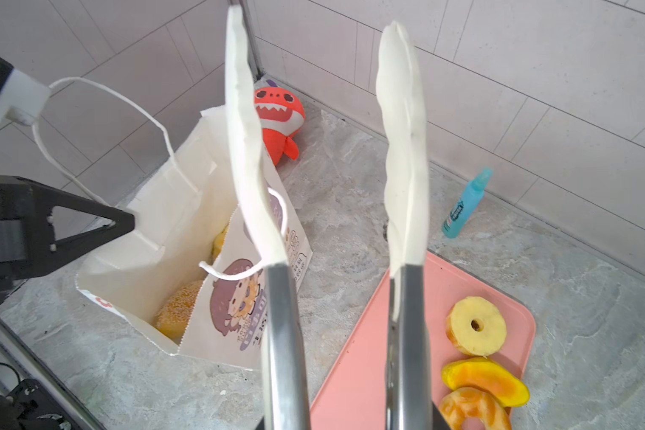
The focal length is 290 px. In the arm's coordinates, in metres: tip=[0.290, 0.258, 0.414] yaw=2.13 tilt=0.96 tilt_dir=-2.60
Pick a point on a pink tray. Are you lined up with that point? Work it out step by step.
Pink tray: pixel (350, 401)
Going straight down, the gripper lands at: (344, 413)
Offset right in the image: about 0.008 m
Offset up in the image: about 0.015 m
Image right, in the arm's axes = (cos(yaw), sin(yaw)) = (cos(2.13), sin(2.13)) = (-0.531, 0.848)
Image up, in the arm's axes = (-sin(yaw), cos(yaw)) = (-0.848, -0.531)
Move = offset right * image right + offset up * image up = 0.008 * (-0.531, 0.848) + 0.015 * (-0.848, -0.531) = (-0.017, -0.001) m
Goal = tip + move = (0.290, 0.258) + (-0.017, -0.001) = (0.273, 0.257) m
Length of the move = sqrt((-0.017)^2 + (-0.001)^2) = 0.017 m
Lined up (within 0.02 m)? 0.017 < 0.02, so yes
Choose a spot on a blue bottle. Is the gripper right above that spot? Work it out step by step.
Blue bottle: pixel (474, 191)
Going straight down, the gripper lands at: (344, 413)
Offset right in the image: about 0.208 m
Offset up in the image: about 0.289 m
Image right, in the arm's axes = (cos(yaw), sin(yaw)) = (cos(2.13), sin(2.13)) = (-0.531, 0.848)
Image up, in the arm's axes = (-sin(yaw), cos(yaw)) = (-0.848, -0.531)
Move = offset right * image right + offset up * image up = 0.208 * (-0.531, 0.848) + 0.289 * (-0.848, -0.531) = (-0.356, 0.023) m
Goal = tip + move = (0.290, 0.258) + (-0.356, 0.023) = (-0.066, 0.281) m
Length of the move = sqrt((-0.356)^2 + 0.023^2) = 0.357 m
Lined up (within 0.02 m)? 0.357 >= 0.02, so no
